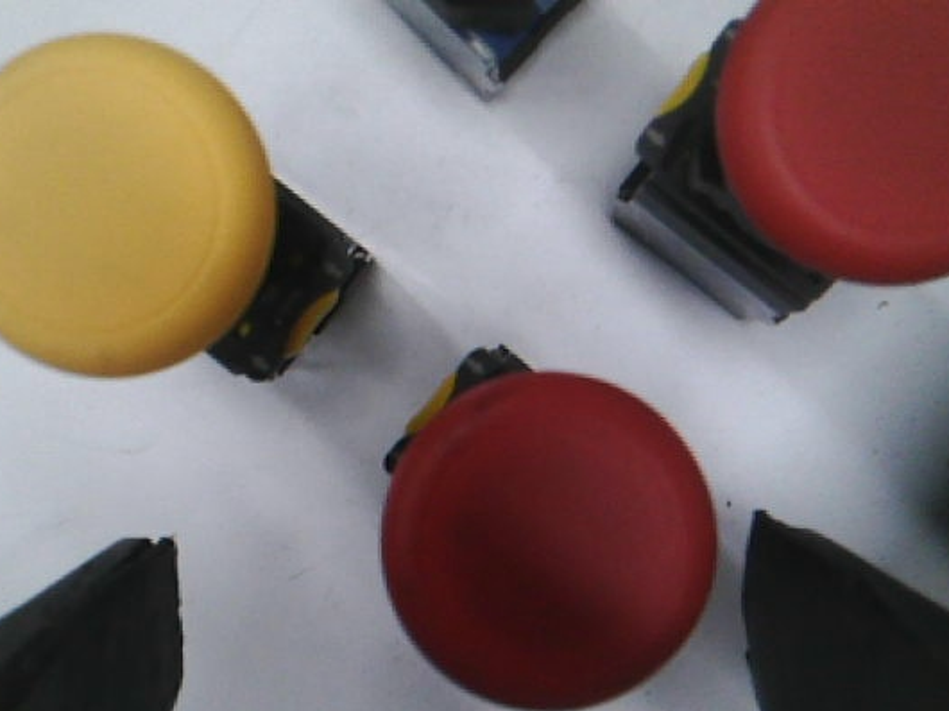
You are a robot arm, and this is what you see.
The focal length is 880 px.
If a horizontal line swept down the image from its top edge, which would it touch first, the yellow button near x=108, y=201 or the red button near x=550, y=529?
the yellow button
Which is horizontally closer to the left edge of the image, the red button near x=550, y=529 or the yellow button near x=108, y=201?
the yellow button
Suppose a robot labels objects in order along a horizontal pass, and the red button near x=550, y=529 gets an earlier label than the yellow button near x=108, y=201. Did it start at the left or right?
right
